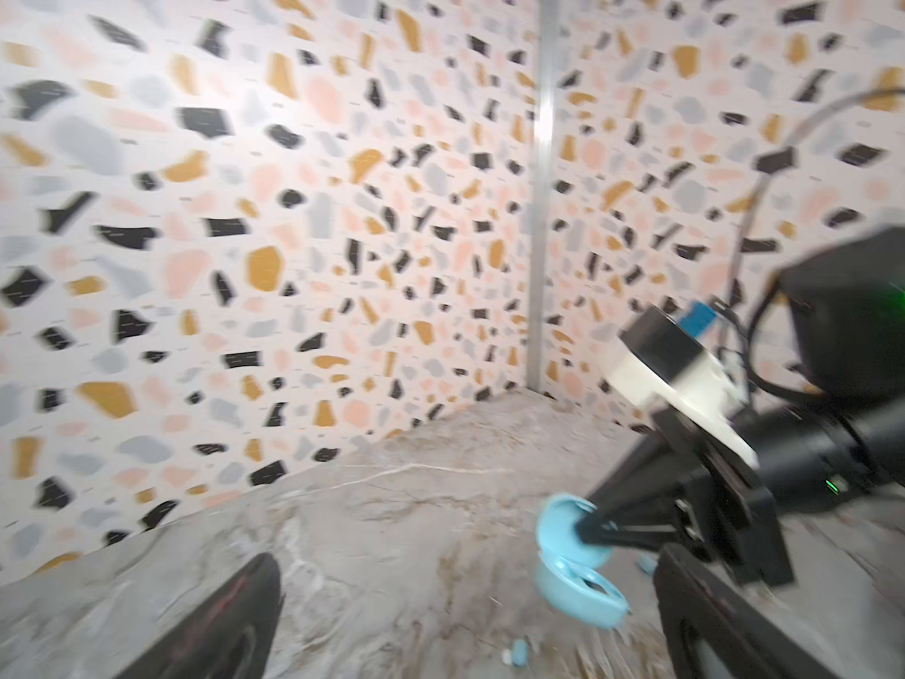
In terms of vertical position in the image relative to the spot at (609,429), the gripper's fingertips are further down.
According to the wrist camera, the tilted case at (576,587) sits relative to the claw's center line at 5.3 in down.
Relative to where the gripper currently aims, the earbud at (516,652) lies 1.9 in to the right and 12.4 in down.
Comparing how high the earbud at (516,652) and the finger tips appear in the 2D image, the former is lower.
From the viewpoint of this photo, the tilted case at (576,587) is 9.0 in away.
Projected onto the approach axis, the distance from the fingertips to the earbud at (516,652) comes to 5.5 in.
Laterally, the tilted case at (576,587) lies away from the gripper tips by 2.6 in to the right.
